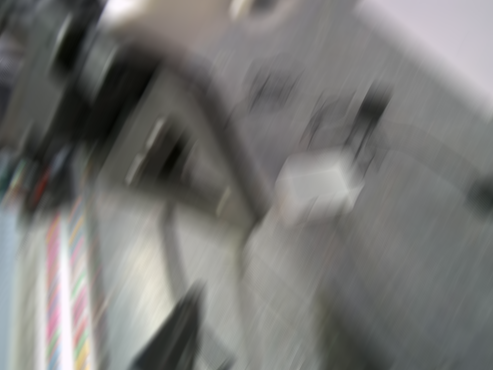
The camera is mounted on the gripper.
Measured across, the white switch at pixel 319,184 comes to 73 millimetres.
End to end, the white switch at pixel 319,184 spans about 108 millimetres.
